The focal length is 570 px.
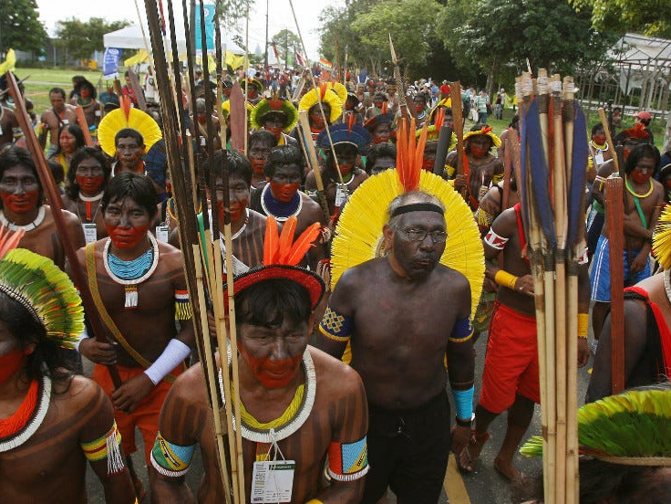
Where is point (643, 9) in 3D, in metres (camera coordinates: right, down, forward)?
(6.45, -5.07, 11.65)

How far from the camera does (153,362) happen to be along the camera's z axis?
323 centimetres

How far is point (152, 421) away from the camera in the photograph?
10.7 ft

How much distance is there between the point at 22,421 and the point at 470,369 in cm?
195

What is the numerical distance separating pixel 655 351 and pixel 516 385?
4.77 feet

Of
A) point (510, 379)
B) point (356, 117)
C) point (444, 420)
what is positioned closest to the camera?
point (444, 420)

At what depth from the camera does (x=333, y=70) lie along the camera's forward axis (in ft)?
39.0

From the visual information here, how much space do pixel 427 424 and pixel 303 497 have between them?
2.81 feet

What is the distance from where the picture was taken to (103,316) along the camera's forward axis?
3.12m

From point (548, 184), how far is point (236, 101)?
11.1 ft

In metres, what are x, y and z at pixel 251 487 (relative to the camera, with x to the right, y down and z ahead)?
(-0.29, 0.82, 2.01)

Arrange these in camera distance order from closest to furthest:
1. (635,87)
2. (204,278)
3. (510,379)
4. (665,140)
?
(204,278), (510,379), (665,140), (635,87)

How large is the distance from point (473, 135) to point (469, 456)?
12.5 ft

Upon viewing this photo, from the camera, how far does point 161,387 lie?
3.21m

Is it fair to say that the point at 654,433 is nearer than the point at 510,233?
Yes

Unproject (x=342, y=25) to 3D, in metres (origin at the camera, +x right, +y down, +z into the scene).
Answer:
(0.44, -13.81, 35.01)

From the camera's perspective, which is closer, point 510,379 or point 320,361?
point 320,361

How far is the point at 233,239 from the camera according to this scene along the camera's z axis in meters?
3.83

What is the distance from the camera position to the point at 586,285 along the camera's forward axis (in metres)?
3.23

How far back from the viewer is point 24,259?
2.09m

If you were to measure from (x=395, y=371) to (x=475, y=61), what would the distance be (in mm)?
27754

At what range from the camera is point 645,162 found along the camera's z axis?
17.5ft

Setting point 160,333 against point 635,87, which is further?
point 635,87
